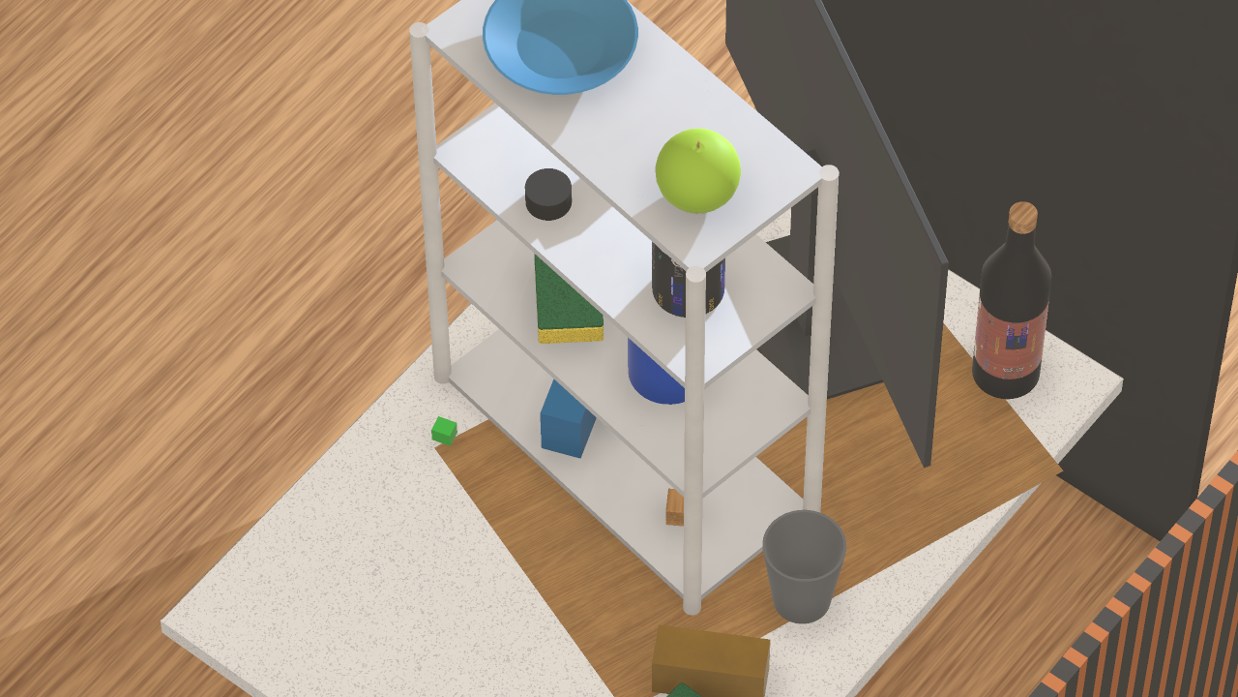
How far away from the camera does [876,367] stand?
5.055 metres

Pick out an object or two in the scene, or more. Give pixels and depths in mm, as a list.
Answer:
- cup (803,563): 5041 mm
- monitor (870,216): 4889 mm

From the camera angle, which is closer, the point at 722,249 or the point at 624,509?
the point at 722,249

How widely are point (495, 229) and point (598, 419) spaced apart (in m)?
0.258

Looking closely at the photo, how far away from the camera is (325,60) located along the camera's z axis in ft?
20.475

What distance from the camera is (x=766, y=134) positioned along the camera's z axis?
15.134ft

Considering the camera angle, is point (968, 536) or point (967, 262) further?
point (967, 262)

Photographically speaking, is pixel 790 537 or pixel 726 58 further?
pixel 726 58

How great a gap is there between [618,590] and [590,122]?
64.8 centimetres

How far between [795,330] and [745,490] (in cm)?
22.0

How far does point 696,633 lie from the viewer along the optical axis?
4.949 m

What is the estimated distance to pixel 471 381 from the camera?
5191 mm

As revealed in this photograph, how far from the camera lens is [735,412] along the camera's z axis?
193.70 inches

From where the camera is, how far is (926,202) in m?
5.618

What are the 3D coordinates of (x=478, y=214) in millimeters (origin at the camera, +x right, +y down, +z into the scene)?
(-184, -175, 6097)

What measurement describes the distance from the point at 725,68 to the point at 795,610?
1.397 m

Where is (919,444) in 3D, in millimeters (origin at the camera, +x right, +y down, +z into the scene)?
(320, 103, 4971)

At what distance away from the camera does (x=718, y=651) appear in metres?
4.937
